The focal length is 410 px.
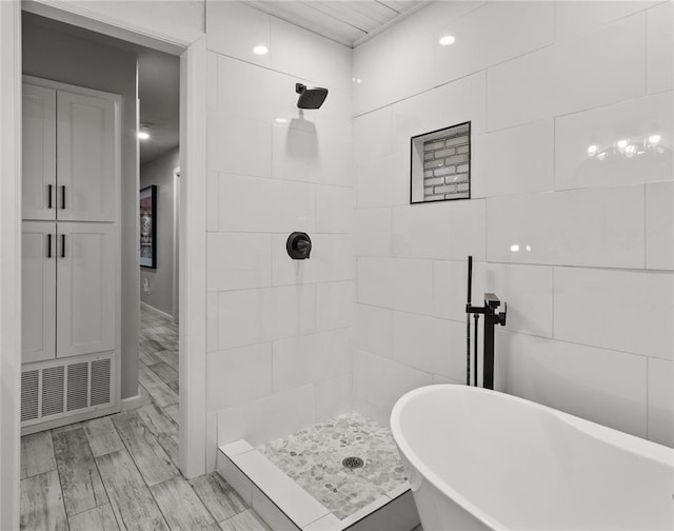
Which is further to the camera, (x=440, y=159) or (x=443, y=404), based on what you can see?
(x=440, y=159)

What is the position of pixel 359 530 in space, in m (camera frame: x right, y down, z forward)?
(0.09, 1.02, 1.56)

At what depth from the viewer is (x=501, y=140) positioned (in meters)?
1.86

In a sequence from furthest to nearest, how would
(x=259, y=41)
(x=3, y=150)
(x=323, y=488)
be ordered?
(x=259, y=41) > (x=323, y=488) > (x=3, y=150)

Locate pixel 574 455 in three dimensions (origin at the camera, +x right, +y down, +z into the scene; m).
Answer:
(0.82, 0.65, 1.39)

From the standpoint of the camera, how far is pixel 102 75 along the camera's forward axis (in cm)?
282

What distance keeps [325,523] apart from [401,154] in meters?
1.85

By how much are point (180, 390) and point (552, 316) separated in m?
1.82

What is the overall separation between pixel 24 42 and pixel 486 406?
3338mm

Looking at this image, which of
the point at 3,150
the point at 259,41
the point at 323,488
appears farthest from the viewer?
the point at 259,41

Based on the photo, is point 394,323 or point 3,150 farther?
point 394,323

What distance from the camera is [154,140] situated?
568 centimetres

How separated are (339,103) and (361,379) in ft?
5.87

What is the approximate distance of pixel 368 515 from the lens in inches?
62.6

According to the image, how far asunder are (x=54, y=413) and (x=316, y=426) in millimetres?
1713

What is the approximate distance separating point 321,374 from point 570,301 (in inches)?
59.0

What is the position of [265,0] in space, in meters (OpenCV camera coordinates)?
(-0.38, -1.40, 2.15)

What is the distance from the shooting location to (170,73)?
3.51 metres

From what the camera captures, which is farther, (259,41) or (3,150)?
(259,41)

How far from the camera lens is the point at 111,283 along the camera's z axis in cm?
285

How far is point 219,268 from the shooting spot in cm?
211

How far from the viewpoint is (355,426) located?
8.27 feet

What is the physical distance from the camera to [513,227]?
182cm
